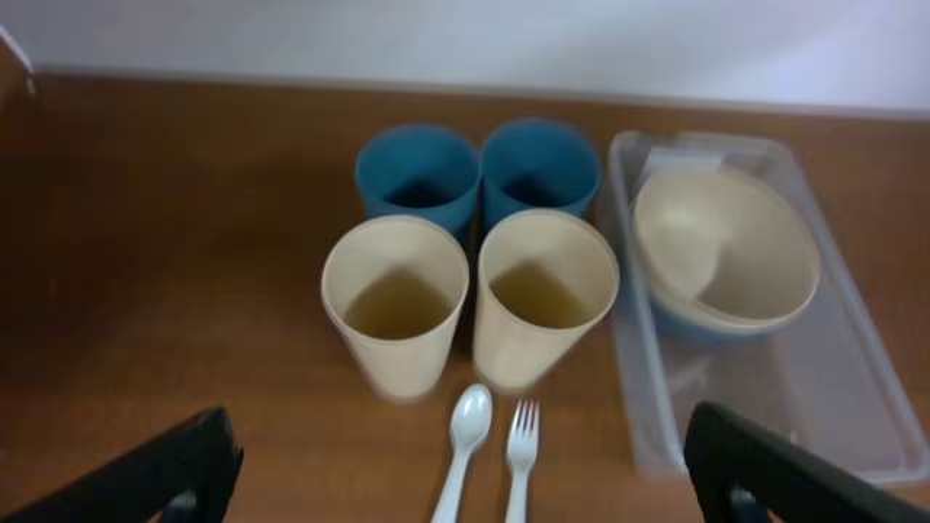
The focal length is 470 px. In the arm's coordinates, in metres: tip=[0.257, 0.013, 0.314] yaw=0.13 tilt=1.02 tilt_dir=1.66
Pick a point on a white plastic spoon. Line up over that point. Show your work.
White plastic spoon: at (470, 427)
Where the gripper would land: below the picture
Gap right in the picture ~ 0.024 m
Gap up in the picture ~ 0.075 m
Picture right, in the arm's axes = (cos(yaw), sin(yaw)) = (cos(0.13), sin(0.13)) = (0.992, 0.130)
Picture up, in the arm's axes = (-sin(yaw), cos(yaw)) = (-0.130, 0.992)
Move = gap right * picture right + gap up * picture up = 0.024 * (0.992, 0.130) + 0.075 * (-0.130, 0.992) = (0.014, 0.078) m
Target = tip + move = (0.257, 0.013) + (0.014, 0.078) = (0.271, 0.091) m
Distance to move = sqrt(0.014**2 + 0.078**2) = 0.079 m
Lined up before moving (within 0.02 m)? 0.079 >= 0.02, so no
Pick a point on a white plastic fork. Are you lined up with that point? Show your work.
White plastic fork: at (525, 429)
Where the gripper would land: below the picture
Gap right in the picture ~ 0.072 m
Gap up in the picture ~ 0.075 m
Picture right, in the arm's axes = (cos(yaw), sin(yaw)) = (cos(0.13), sin(0.13)) = (0.992, 0.130)
Picture up, in the arm's axes = (-sin(yaw), cos(yaw)) = (-0.130, 0.992)
Move = gap right * picture right + gap up * picture up = 0.072 * (0.992, 0.130) + 0.075 * (-0.130, 0.992) = (0.062, 0.084) m
Target = tip + move = (0.257, 0.013) + (0.062, 0.084) = (0.319, 0.097) m
Distance to move = sqrt(0.062**2 + 0.084**2) = 0.104 m
Lined up (within 0.02 m)? 0.104 >= 0.02, so no
